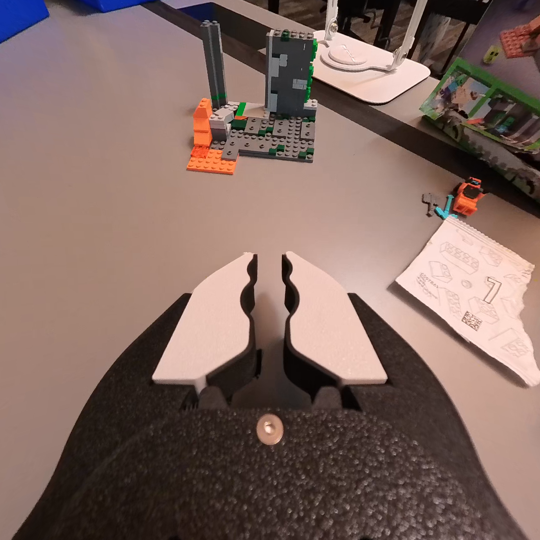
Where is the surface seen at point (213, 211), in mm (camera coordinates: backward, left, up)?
(-209, 52, 54)

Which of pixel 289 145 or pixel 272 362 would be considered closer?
pixel 272 362

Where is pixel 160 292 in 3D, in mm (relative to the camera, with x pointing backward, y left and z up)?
(-169, 82, -17)

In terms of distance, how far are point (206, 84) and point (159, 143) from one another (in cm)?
14.3

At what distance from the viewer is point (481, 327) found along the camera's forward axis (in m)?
0.158

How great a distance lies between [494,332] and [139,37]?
2.070 feet

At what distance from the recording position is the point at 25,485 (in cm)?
11.6

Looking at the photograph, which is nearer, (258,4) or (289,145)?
(289,145)

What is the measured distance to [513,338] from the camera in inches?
6.02

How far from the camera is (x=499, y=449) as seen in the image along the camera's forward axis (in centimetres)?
12.9

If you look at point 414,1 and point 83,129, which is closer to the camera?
point 83,129

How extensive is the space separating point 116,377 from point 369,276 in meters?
0.171

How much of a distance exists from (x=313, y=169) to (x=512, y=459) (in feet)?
0.844

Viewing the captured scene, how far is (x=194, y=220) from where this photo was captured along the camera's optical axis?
20.3 cm

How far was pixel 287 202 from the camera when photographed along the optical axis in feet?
0.709

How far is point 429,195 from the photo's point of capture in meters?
0.225

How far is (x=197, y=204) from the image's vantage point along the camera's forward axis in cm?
21.2
